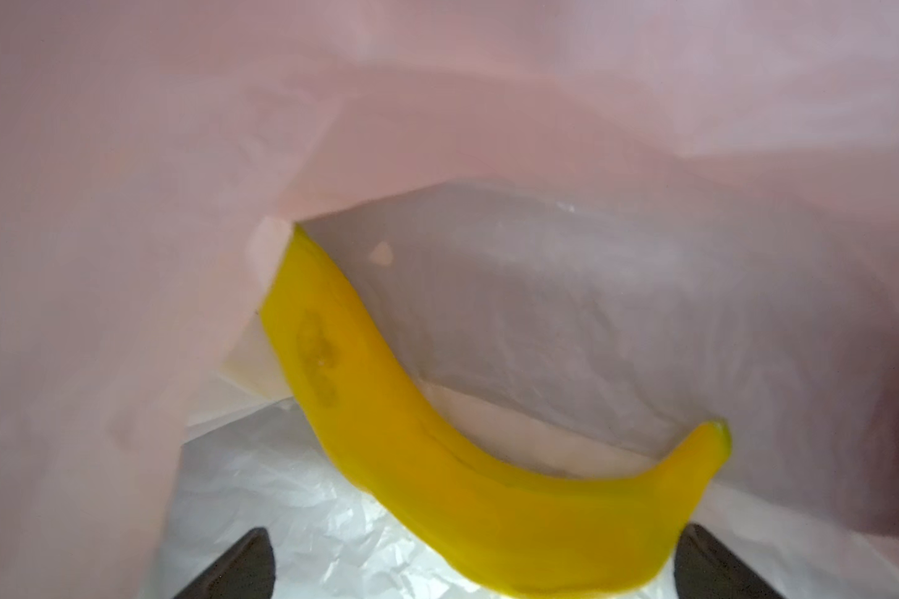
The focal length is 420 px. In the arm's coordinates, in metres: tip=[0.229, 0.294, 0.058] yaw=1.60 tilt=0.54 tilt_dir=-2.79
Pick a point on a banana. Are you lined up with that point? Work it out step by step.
Banana: pixel (556, 540)
Spot straight below the gripper: (487, 510)
Error right in the picture ~ 0.020 m
Error up in the picture ~ -0.008 m
Picture right, in the arm's axes = (cos(yaw), sin(yaw)) = (cos(1.60), sin(1.60)) = (-0.029, 1.000)
Picture up, in the arm's axes = (-sin(yaw), cos(yaw)) = (-1.000, -0.029)
Move = error right * picture right + error up * picture up = 0.020 * (-0.029, 1.000) + (-0.008) * (-1.000, -0.029) = (0.007, 0.020) m
Goal = tip + move = (0.229, 0.294) + (0.007, 0.020) = (0.236, 0.314) m
Distance to move = sqrt(0.007**2 + 0.020**2) = 0.021 m
Lined up (within 0.02 m)? 0.021 >= 0.02, so no
